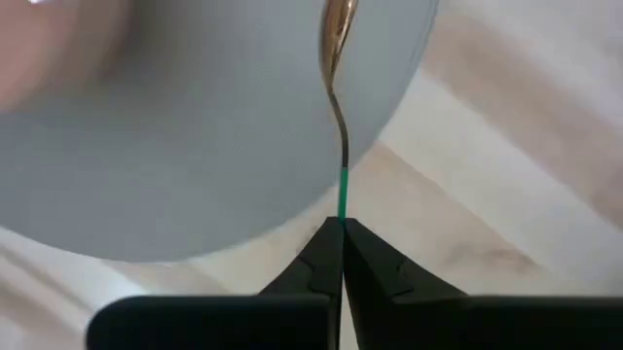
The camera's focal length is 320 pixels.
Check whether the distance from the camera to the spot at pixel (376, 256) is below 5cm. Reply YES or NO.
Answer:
NO.
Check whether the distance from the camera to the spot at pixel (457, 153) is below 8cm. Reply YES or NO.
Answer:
NO.
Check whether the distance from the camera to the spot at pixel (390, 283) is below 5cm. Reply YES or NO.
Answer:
NO.
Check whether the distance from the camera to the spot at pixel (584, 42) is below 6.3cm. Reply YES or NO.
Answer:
NO.
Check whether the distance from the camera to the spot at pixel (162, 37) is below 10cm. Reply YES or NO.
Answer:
NO.
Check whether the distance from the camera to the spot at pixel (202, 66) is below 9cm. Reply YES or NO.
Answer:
NO.
